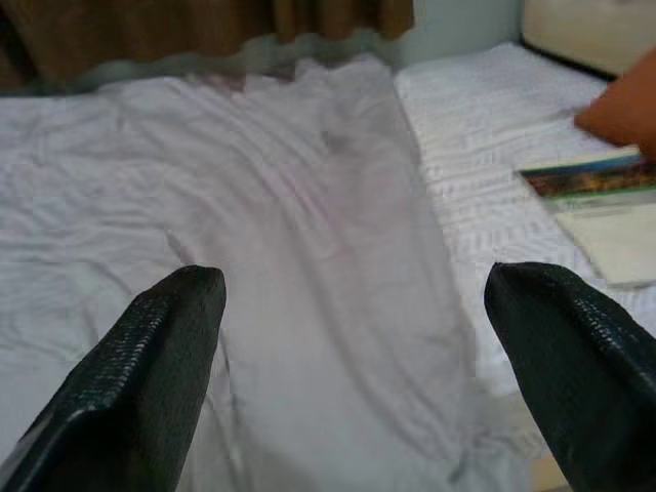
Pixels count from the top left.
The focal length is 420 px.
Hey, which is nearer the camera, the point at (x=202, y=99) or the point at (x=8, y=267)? the point at (x=8, y=267)
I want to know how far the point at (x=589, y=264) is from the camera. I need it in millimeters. 503 mm
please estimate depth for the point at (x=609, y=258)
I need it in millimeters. 508 mm
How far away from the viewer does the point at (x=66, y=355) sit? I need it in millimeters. 431 mm
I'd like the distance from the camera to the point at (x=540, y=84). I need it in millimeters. 947 mm
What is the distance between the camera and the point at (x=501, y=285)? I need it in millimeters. 96 mm
